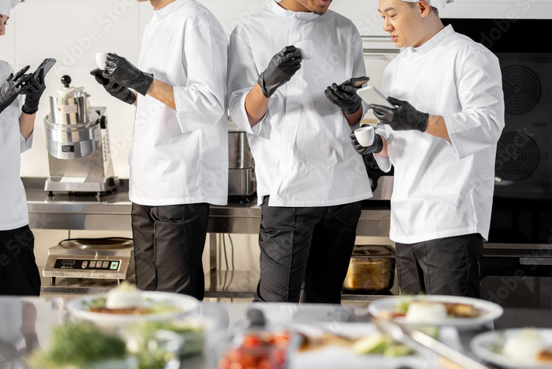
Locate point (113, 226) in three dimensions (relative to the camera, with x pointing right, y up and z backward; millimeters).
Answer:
(-659, -169, -2811)

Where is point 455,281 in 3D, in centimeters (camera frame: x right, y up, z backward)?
(49, -26, -184)

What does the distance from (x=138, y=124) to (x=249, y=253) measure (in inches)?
51.1

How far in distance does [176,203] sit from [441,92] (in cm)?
87

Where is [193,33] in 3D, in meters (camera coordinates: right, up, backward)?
(-0.26, 0.47, -2.11)

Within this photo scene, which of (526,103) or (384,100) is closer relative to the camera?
(384,100)

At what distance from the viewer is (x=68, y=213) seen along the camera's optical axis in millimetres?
2818

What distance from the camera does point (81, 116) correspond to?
9.42 ft

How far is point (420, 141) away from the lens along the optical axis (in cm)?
193

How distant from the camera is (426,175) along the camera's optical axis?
6.30 ft

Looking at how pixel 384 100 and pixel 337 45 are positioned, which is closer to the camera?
pixel 384 100

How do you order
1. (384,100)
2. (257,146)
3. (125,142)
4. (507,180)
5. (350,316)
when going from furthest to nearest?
(125,142) → (507,180) → (257,146) → (384,100) → (350,316)

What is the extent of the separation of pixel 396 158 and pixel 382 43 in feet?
4.27

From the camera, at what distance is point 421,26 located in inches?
77.8

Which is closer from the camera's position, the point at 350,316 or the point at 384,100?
the point at 350,316

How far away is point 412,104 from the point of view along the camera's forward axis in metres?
1.99

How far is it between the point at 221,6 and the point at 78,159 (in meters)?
0.98

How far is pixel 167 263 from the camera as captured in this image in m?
2.15

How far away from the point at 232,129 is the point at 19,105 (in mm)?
845

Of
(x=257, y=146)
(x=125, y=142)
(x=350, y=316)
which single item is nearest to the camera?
(x=350, y=316)

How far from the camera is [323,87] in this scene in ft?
7.10

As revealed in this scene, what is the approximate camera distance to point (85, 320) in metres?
1.20

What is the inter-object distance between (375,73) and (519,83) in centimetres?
79
